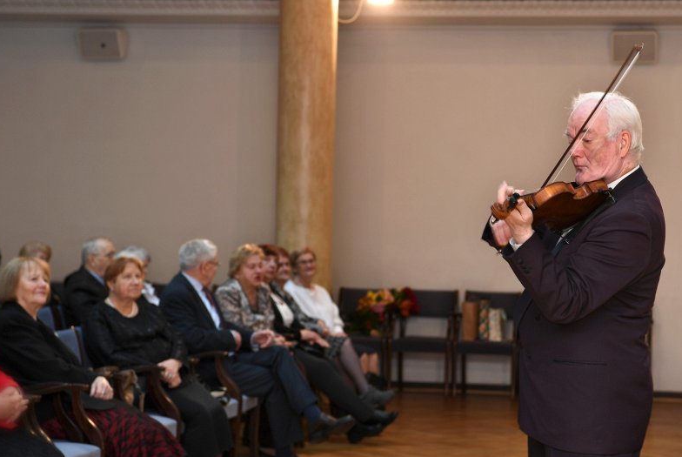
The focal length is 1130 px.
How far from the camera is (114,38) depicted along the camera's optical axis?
10.7 metres

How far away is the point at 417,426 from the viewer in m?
8.21

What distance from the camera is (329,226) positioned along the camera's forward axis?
31.5 feet

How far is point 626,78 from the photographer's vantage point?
408 inches

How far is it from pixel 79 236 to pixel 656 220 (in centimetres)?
880

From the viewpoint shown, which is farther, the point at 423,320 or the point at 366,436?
the point at 423,320

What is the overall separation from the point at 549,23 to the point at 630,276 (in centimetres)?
796

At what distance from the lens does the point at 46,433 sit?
182 inches

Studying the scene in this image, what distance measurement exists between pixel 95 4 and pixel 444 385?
4.77 metres

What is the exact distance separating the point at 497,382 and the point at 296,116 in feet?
10.4

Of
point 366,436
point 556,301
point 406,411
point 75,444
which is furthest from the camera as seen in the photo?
point 406,411

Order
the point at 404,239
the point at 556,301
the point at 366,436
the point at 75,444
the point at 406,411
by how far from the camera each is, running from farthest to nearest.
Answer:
the point at 404,239 → the point at 406,411 → the point at 366,436 → the point at 75,444 → the point at 556,301

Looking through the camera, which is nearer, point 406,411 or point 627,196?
point 627,196

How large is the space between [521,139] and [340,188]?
1754 millimetres

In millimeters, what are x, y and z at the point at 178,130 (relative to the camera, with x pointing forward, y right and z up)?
(10839, -1550, 939)

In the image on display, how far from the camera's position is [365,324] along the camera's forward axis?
9.78 m

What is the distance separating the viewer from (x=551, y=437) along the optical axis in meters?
2.78

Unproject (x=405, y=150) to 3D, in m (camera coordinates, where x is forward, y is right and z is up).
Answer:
(10.63, 0.61, 0.74)

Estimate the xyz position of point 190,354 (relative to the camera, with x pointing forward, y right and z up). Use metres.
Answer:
(6.23, -0.83, -0.69)

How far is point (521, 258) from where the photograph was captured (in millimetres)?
2607

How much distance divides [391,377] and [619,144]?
7.85 m

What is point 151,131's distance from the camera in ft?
35.6

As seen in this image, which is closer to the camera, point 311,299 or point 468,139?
point 311,299
